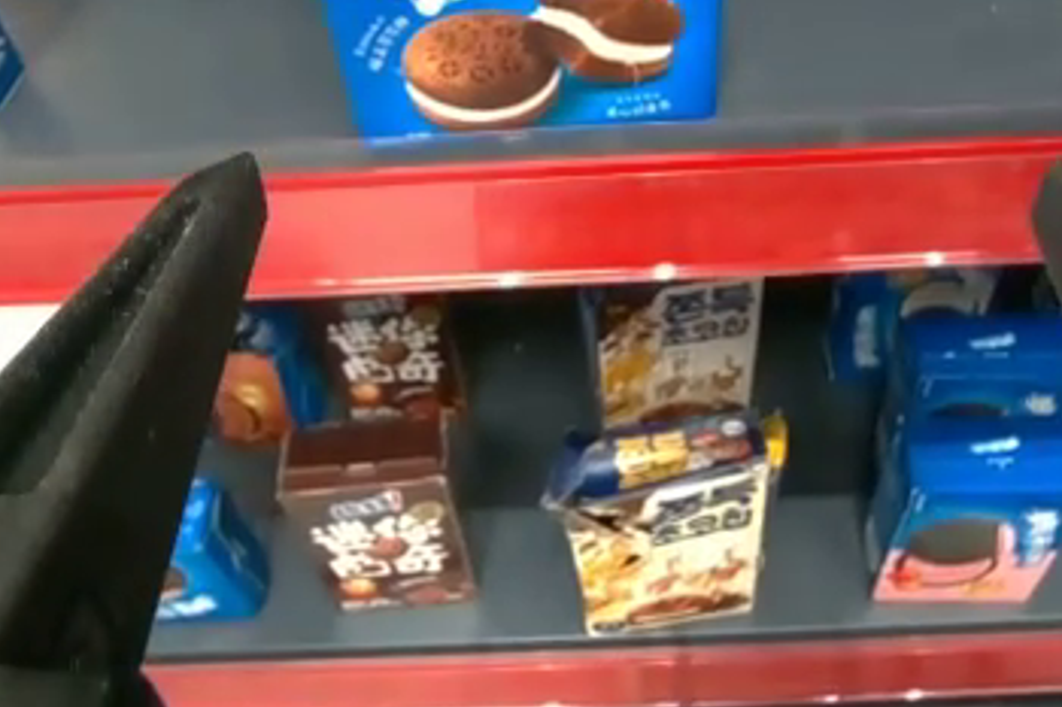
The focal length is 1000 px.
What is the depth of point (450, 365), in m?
0.699
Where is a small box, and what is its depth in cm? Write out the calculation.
Location: (365, 471)
Endpoints: (300, 529), (453, 503)
Size in pixels = sqrt((453 - 300)**2 + (529 - 503)**2) = 155 px
True size ~ 9.4 cm
Distance from the camera = focal length * true size / size in pixels = 1000 * 9.4 / 155 = 60.6 cm
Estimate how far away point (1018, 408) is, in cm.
59.2
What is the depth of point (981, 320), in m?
0.606
